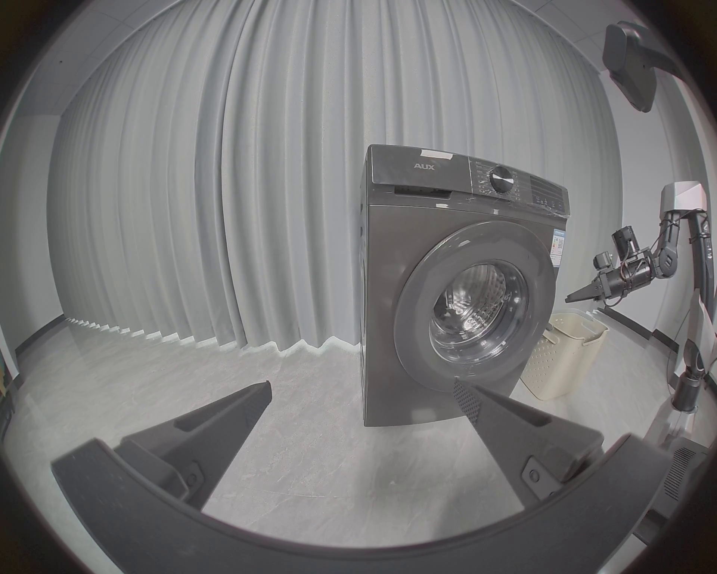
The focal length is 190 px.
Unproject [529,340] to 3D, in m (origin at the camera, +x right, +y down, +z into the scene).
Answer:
(0.568, 0.179, 0.493)

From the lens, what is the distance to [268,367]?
0.89 metres

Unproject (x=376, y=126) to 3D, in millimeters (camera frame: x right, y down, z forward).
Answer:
(91, -717, 714)

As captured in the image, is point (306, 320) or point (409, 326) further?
point (306, 320)

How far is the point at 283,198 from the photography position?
0.84m

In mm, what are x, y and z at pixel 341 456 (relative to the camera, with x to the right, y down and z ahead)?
(-50, 552, 503)

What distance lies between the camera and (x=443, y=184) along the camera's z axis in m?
0.34

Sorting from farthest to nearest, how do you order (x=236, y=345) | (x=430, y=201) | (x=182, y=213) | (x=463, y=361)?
(x=236, y=345)
(x=182, y=213)
(x=463, y=361)
(x=430, y=201)

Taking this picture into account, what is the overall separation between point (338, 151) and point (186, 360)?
1.38 m

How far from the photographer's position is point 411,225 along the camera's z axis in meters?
0.38

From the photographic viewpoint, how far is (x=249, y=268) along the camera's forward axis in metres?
0.91

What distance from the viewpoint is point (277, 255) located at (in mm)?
901

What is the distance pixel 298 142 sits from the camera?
71.7cm

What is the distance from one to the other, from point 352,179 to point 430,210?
1.821 ft

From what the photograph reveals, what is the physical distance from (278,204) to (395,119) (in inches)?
26.22

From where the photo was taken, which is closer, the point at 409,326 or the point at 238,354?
the point at 409,326

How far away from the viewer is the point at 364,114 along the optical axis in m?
0.70

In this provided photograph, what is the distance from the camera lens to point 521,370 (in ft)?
1.76

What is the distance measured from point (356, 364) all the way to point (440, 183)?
87.3cm

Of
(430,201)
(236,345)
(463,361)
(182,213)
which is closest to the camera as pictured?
(430,201)

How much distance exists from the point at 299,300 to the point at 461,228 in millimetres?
837

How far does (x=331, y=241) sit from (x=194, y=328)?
996 millimetres

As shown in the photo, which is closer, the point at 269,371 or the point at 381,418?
the point at 381,418
